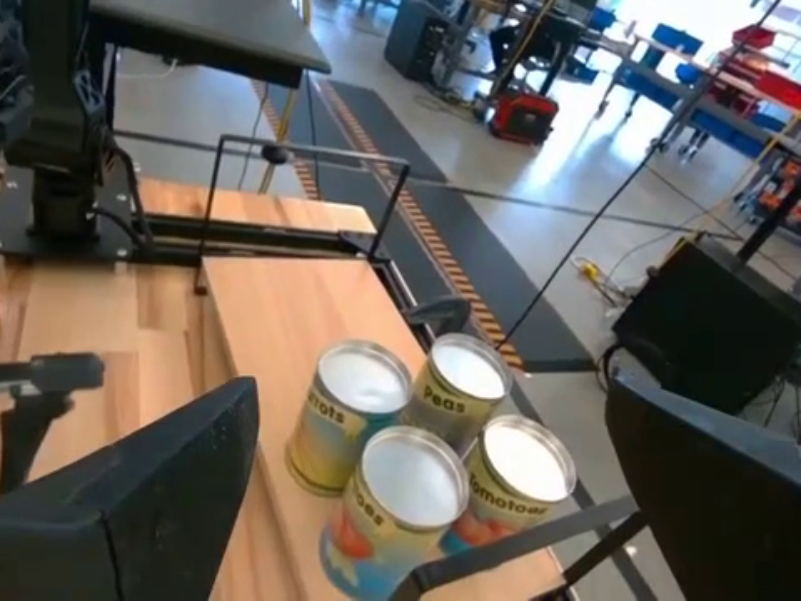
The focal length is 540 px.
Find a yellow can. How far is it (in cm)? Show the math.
Pixel: (463, 384)
Opposite edges: (421, 372), (494, 408)
Size in pixels = √((494 − 421)² + (408 − 372)²) = 81 px
Physical size ≈ 6.1 cm
Distance from the camera = focal length × physical size / size in pixels = 540 × 6.1 / 81 = 40.7 cm
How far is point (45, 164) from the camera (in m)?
0.484
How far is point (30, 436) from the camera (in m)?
0.290
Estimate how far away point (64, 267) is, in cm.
54.4
